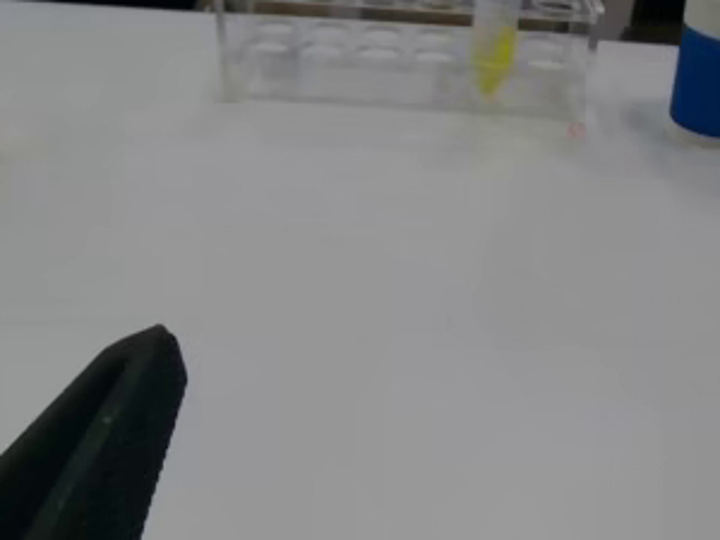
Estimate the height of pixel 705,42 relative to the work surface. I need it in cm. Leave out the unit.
6.1

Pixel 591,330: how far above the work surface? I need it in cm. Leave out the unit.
0.0

